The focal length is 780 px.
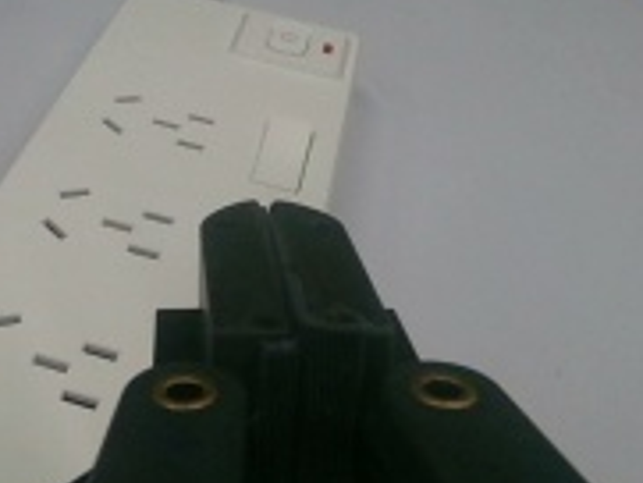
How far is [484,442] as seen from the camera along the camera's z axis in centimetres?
6.8

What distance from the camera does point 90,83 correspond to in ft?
0.76

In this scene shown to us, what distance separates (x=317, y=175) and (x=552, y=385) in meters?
0.09

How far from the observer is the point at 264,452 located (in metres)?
0.08

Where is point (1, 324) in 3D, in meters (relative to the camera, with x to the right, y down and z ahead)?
(-0.072, 0.019, 0.165)

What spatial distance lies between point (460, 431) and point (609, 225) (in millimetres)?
229

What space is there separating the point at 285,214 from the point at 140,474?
2.34 inches

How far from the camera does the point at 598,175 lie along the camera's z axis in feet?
0.98

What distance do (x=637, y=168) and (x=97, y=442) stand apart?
0.23 metres

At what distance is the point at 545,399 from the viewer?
0.22 metres

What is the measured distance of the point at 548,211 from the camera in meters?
0.28

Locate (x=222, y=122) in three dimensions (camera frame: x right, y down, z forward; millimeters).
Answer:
(-30, -36, 232)

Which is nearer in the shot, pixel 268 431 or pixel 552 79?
pixel 268 431

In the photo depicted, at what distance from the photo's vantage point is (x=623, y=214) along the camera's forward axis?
0.29 meters

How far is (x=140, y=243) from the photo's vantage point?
19.2 centimetres

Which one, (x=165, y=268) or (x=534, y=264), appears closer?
(x=165, y=268)

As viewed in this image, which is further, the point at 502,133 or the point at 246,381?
the point at 502,133

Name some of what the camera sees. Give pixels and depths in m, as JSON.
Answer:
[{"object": "strip", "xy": [119, 218], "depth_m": 0.196}]
